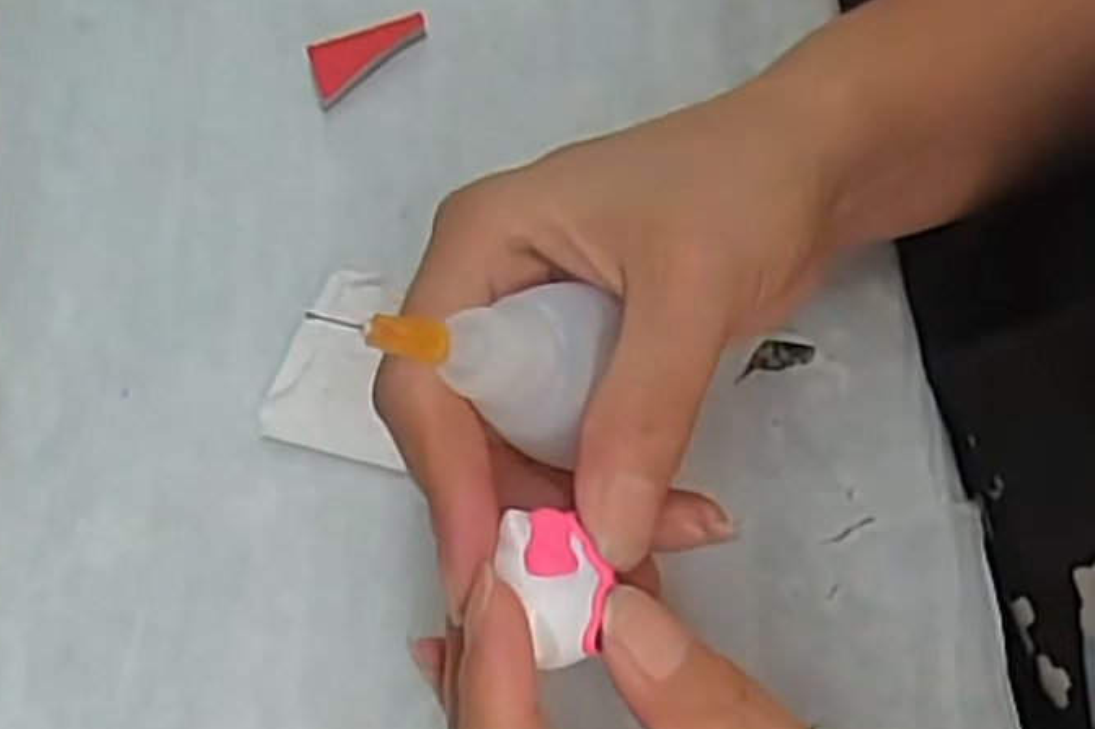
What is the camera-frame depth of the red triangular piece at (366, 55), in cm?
32.2
